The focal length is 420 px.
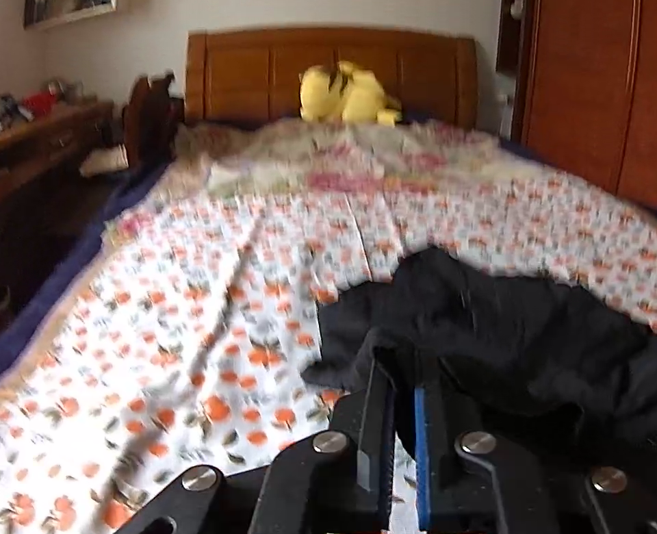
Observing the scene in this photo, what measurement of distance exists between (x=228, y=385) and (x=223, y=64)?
1754 mm

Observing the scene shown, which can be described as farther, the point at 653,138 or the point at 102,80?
the point at 102,80

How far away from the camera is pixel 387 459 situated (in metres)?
0.08

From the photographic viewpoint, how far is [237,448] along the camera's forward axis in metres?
0.38

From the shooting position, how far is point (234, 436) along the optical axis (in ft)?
1.29

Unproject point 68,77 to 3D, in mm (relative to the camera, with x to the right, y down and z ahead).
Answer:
(-1431, -961, 1759)

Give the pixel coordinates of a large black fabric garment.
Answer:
(554, 339)

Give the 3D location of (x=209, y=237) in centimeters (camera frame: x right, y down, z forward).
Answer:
(-24.2, -5.8, 83.3)

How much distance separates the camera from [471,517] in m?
0.06

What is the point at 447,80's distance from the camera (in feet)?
6.31

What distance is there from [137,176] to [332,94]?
0.88 m

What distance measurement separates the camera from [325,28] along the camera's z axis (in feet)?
5.82

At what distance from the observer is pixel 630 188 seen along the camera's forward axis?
3.488 ft

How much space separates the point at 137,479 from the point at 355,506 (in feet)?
1.17

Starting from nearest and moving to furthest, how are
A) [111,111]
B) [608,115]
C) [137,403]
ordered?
1. [137,403]
2. [608,115]
3. [111,111]

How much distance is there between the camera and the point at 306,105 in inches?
66.21

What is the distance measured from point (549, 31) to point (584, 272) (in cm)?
128.3

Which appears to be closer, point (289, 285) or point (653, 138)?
point (289, 285)
